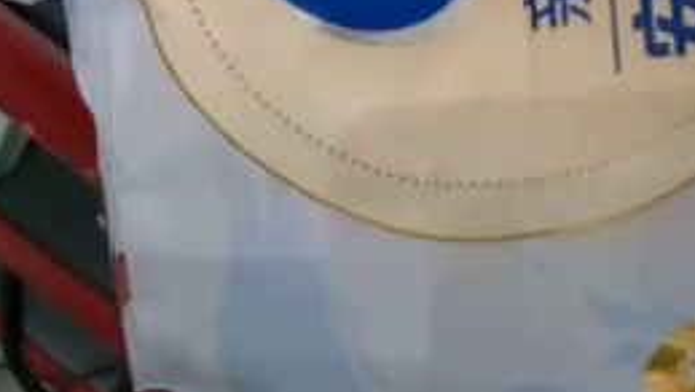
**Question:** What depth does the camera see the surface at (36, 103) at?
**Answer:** 32.2 centimeters

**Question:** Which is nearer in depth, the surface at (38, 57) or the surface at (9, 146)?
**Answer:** The surface at (38, 57)

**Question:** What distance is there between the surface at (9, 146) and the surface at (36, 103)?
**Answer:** 39.7 centimeters

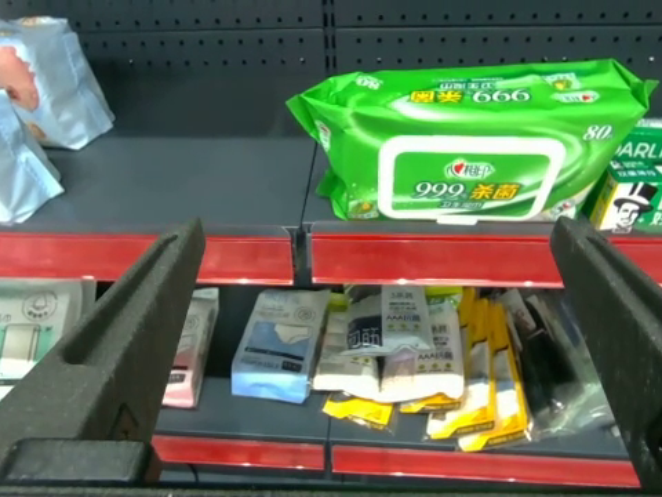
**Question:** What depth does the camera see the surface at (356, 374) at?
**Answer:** 66.2 centimeters

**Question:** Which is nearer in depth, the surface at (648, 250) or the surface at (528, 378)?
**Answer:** The surface at (648, 250)

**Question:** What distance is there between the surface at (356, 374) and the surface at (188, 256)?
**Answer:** 57.8 centimeters

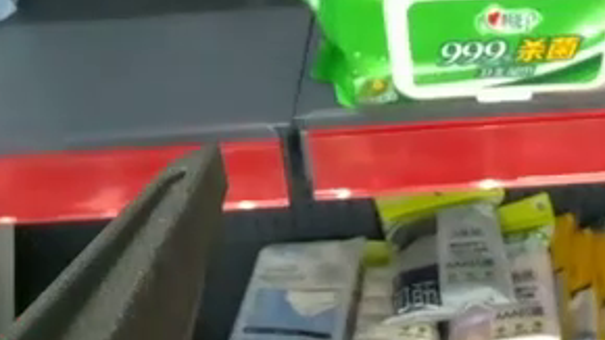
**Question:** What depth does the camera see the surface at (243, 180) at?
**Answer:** 39.7 centimeters

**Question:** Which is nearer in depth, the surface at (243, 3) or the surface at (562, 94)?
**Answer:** The surface at (562, 94)

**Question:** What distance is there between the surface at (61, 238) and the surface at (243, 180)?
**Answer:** 54.0 centimeters

